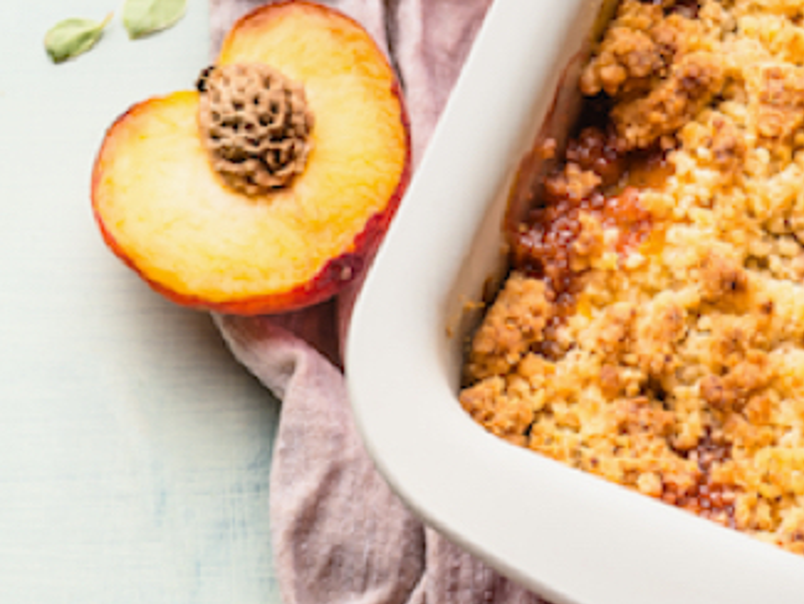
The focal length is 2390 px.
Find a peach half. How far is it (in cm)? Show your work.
Location: (260, 167)
Opposite edges: (139, 273), (384, 55)
Size in the image = sqrt((384 - 139)^2 + (273 - 55)^2) = 328 px
Real size: about 7.0 cm
Depth = focal length * real size / size in the image = 2390 * 7.0 / 328 = 51.0 cm
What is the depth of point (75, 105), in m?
0.55
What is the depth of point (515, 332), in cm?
44.9
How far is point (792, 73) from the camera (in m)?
0.45
